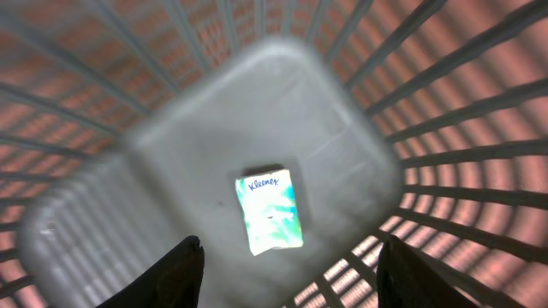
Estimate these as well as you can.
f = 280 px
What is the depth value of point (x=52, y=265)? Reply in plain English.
Close to 274 millimetres.
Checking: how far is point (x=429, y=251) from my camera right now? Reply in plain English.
It's 204 millimetres away.
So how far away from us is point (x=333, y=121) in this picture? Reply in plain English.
Roughly 302 millimetres from the viewpoint.
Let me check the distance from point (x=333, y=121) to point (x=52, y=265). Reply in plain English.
Roughly 322 millimetres.
